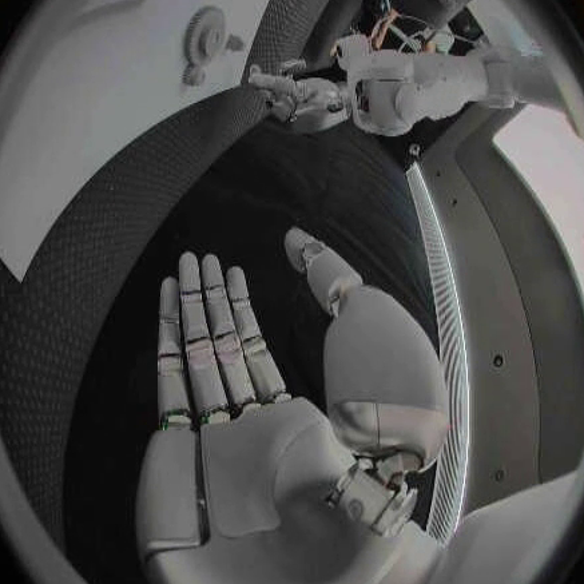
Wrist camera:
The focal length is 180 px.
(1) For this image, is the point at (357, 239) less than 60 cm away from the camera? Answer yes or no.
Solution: no
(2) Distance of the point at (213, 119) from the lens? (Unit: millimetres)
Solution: Roughly 256 mm from the viewpoint.
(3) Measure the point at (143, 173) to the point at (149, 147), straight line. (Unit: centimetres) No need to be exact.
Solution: roughly 3 cm
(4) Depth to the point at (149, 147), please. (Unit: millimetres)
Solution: Roughly 149 mm.
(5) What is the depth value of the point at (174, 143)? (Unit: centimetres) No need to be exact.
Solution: Roughly 19 cm from the viewpoint.
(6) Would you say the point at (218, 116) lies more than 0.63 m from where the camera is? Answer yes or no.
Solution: no
